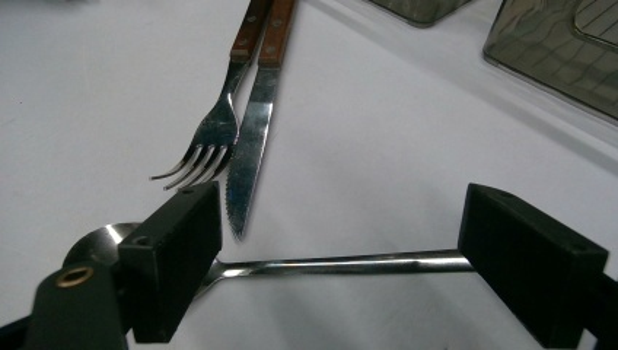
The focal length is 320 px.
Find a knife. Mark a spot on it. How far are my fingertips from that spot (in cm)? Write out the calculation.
Where the fingertips would meet: pixel (333, 193), depth ≈ 11.2 cm
Knife: pixel (245, 161), depth ≈ 14.9 cm
Forward = object depth - fingertip depth = 14.9 - 11.2 = 3.7 cm
Right of the fingertips ≈ -3.8 cm
Down from the fingertips ≈ -1.3 cm
Distance = √(forward² + right² + down²) = √(3.7² + (-3.8)² + (-1.3)²) = 5.5 cm
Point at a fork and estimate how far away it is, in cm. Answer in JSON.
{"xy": [203, 164], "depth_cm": 15.1}
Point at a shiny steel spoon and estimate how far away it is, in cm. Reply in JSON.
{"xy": [95, 247], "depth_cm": 9.7}
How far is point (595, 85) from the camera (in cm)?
15.1
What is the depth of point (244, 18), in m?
0.21
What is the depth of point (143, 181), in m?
0.15
